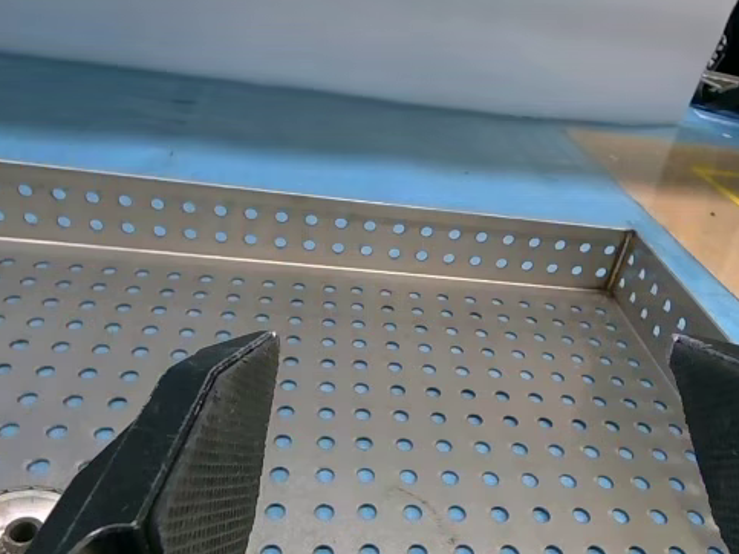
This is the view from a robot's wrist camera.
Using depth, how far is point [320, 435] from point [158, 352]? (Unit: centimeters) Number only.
7.5
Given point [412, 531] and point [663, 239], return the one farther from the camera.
point [663, 239]
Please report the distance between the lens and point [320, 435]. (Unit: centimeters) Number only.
21.5
